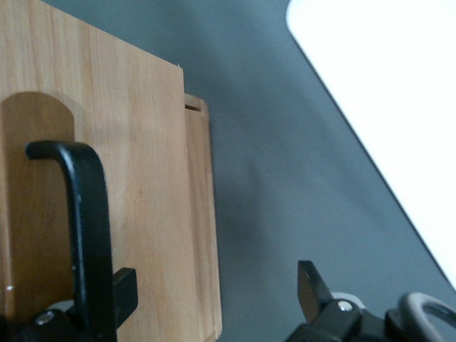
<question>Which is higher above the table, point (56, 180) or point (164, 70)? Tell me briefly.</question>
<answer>Point (56, 180) is higher.</answer>
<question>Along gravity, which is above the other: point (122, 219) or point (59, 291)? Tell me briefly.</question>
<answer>Point (59, 291) is higher.</answer>
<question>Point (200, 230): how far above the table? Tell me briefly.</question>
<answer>It's 3.8 centimeters up.</answer>
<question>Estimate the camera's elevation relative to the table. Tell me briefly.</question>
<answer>The camera is at 33.5 centimeters.</answer>
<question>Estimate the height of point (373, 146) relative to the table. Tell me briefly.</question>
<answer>It's 0.0 centimeters up.</answer>
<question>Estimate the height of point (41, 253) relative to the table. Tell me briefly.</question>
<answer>Its height is 27.1 centimeters.</answer>
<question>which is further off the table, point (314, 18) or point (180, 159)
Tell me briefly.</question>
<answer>Point (180, 159) is higher.</answer>
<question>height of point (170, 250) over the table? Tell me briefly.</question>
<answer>Its height is 18.2 centimeters.</answer>
